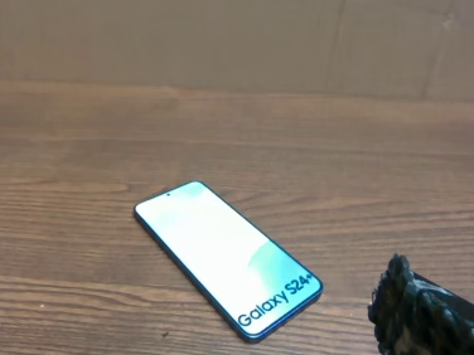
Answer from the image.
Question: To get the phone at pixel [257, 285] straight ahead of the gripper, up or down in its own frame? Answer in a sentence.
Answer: To aim directly at the phone at pixel [257, 285], the end effector must shift, in its own frame, down.

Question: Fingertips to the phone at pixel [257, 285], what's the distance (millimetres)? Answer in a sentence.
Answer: Distance from the claw tips to the phone at pixel [257, 285] is estimated at 217 millimetres.

